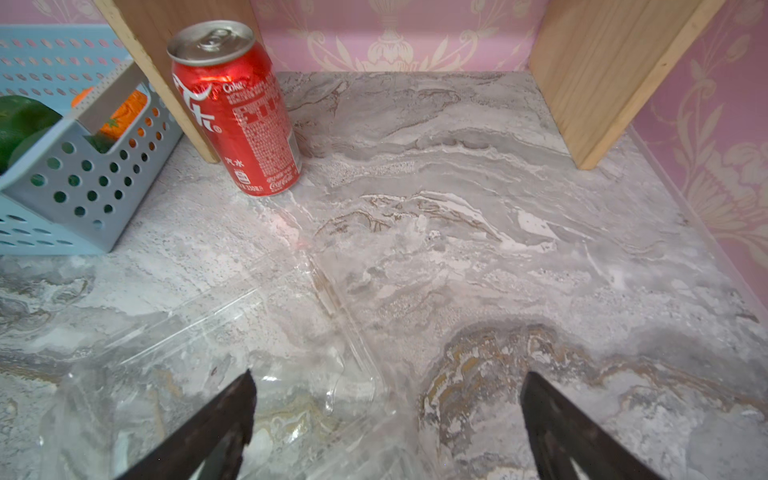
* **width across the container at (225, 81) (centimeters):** 6.2
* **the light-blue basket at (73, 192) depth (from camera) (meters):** 0.193
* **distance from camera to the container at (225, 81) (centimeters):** 17.7
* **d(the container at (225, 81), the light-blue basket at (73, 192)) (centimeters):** 13.7
